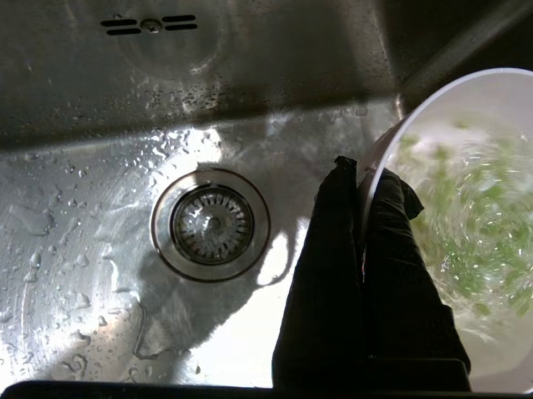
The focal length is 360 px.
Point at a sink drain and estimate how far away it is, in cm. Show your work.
Position in the image: (210, 215)
Edge pixels: (151, 225), (269, 225)
Apparent span = 269 - 151 = 118 px
True span ≈ 11.8 cm
Depth = focal length · true span / apparent span = 360 · 11.8 / 118 = 36.0 cm
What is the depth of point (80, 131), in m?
0.320
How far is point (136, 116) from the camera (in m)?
0.317
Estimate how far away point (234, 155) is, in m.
0.375
